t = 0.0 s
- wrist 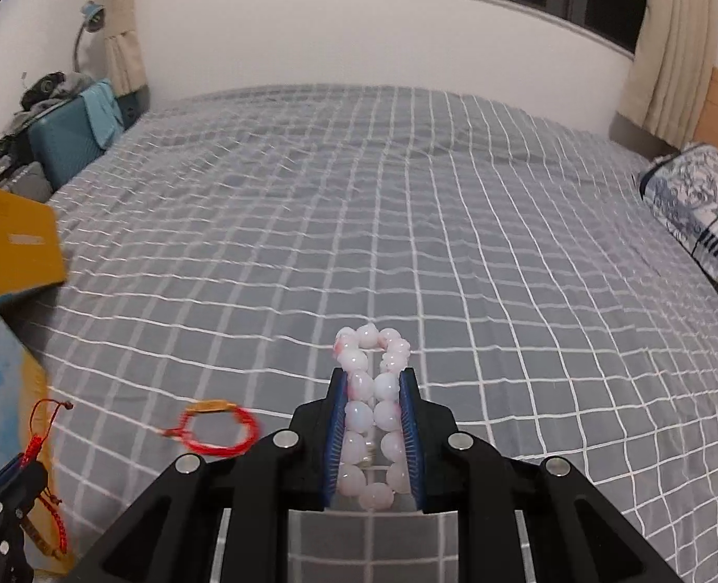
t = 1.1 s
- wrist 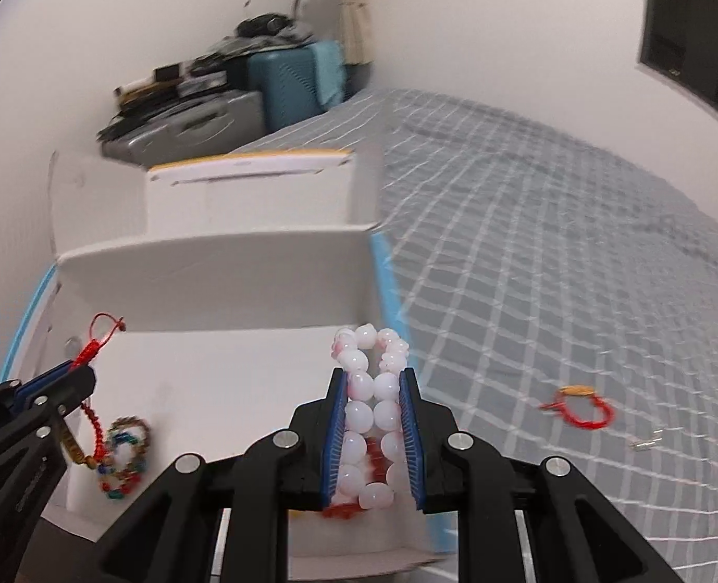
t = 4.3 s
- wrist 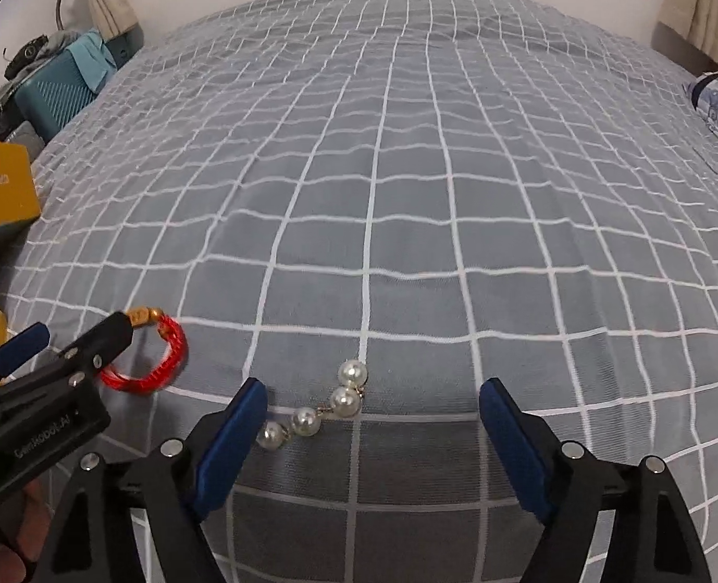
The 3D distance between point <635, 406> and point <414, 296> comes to 12.5 centimetres.
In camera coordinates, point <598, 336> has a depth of 12.4 centimetres.
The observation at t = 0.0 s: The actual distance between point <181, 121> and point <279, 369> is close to 90.0 centimetres.
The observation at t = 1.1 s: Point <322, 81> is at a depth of 91.7 centimetres.
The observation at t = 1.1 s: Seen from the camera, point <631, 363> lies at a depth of 29.5 centimetres.
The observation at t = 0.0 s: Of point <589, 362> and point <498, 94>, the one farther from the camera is point <498, 94>.
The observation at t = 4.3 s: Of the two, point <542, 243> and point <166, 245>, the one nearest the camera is point <542, 243>.
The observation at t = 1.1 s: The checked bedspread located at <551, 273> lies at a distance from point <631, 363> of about 18.4 centimetres.
